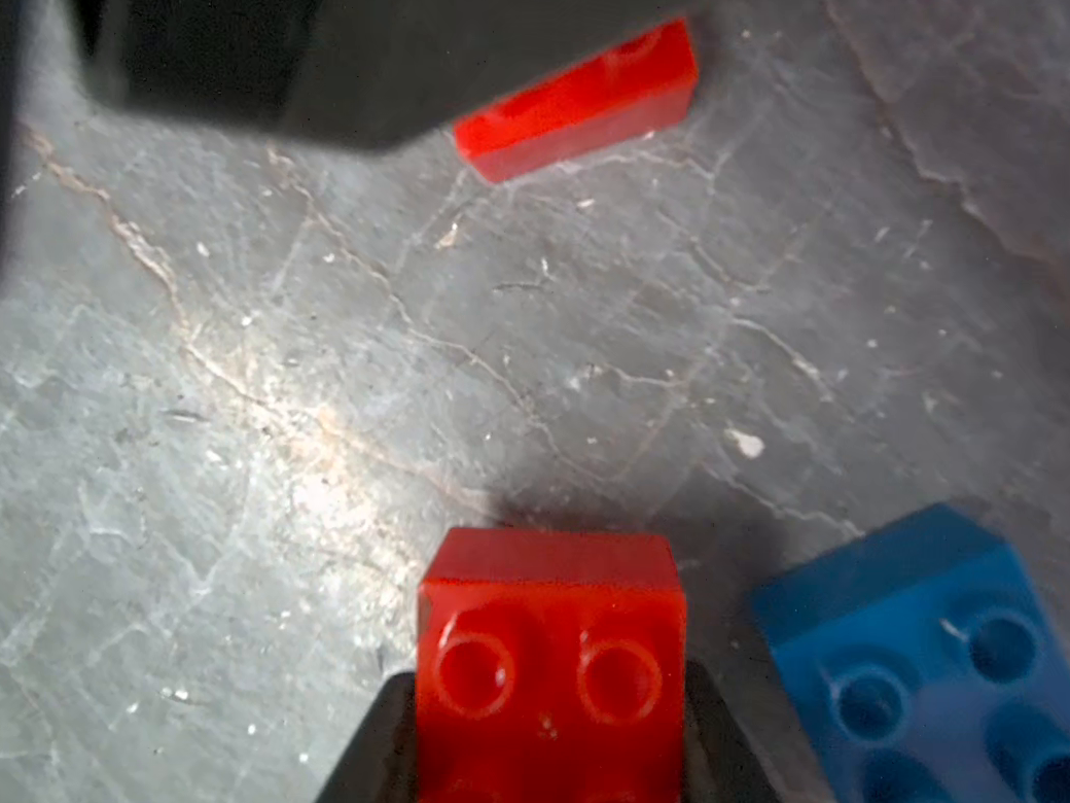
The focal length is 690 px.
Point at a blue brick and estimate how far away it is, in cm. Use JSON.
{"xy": [933, 689], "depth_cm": 8.5}
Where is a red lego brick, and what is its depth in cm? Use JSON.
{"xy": [556, 591], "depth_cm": 8.4}
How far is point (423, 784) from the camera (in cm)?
8.4
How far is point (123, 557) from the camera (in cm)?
11.6
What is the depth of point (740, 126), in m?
0.104
